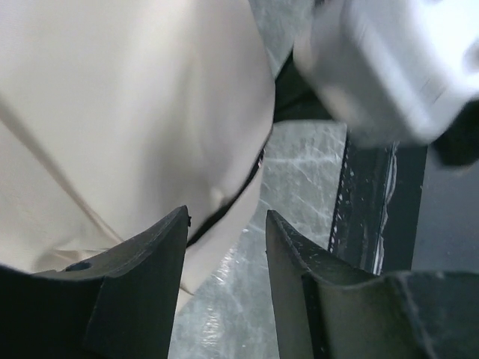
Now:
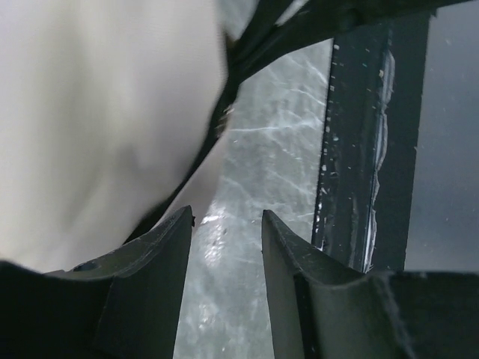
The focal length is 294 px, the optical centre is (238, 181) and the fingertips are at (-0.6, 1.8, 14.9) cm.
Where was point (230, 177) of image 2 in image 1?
[262, 198]
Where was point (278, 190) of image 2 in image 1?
[301, 212]
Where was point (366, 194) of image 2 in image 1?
[375, 223]
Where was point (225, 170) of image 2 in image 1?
[260, 192]
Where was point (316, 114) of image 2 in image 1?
[336, 151]
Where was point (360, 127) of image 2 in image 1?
[373, 166]
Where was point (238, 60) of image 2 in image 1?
[279, 108]
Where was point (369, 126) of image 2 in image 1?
[381, 166]
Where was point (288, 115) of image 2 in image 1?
[313, 151]
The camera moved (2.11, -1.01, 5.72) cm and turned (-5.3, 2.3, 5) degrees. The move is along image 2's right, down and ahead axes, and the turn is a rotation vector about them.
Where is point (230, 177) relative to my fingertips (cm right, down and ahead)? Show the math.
In image 1: (262, 198)
Lens distortion: small
Without the rotation = (262, 198) rotated by (5.3, -2.3, -5) degrees = (250, 169)
Disparity in x = 250 − 230 = 20 px
Pixels from centre = 250 − 238 = 12 px
Depth = (focal length × move right − pixels from centre × move ahead) / disparity = (294 × 2.11 − 12 × 5.72) / 20 = (620.34 − 68.64) / 20 = 551.7 / 20 = 27.6 cm
Right of the camera = (x − centre x) × depth / focal length = (230 − 238) × 27.6 / 294 = -0.8 cm
Down from the camera = (y − centre y) × depth / focal length = (177 − 181) × 27.6 / 294 = -0.4 cm
From the fingertips = (right, down, depth) − fingertips = (-0.8, -0.4, 27.6) − (-0.6, 1.8, 14.9) = (-0.2, -2.2, 12.7) cm
Between the fingers? no
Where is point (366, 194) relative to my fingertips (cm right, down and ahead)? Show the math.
In image 1: (375, 223)
Lens distortion: small, but the shift is too small to rely on once the turn is undone
Depth ≈ 30.8 cm
Right of the camera = (x − centre x) × depth / focal length = (366 − 238) × 30.8 / 294 = 13.4 cm
Down from the camera = (y − centre y) × depth / focal length = (194 − 181) × 30.8 / 294 = 1.4 cm
From the fingertips = (right, down, depth) − fingertips = (13.4, 1.4, 30.8) − (-0.6, 1.8, 14.9) = (14.0, -0.4, 15.9) cm
Between the fingers? no
